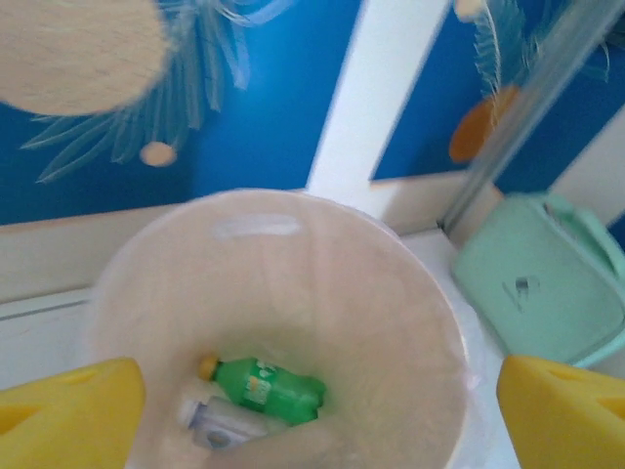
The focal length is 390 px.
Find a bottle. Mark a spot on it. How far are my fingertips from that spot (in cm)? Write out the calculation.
Where the fingertips would meet: at (319, 377), depth ≈ 9.4 cm
Bottle: at (261, 386), depth ≈ 46.1 cm
Ahead = object depth - fingertip depth = 46.1 - 9.4 = 36.7 cm
Right of the fingertips ≈ -6.4 cm
Down from the fingertips ≈ 14.9 cm
Distance = √(ahead² + right² + down²) = √(36.7² + (-6.4)² + 14.9²) = 40.1 cm
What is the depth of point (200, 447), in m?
0.447
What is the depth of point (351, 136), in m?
0.583
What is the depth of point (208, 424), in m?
0.440
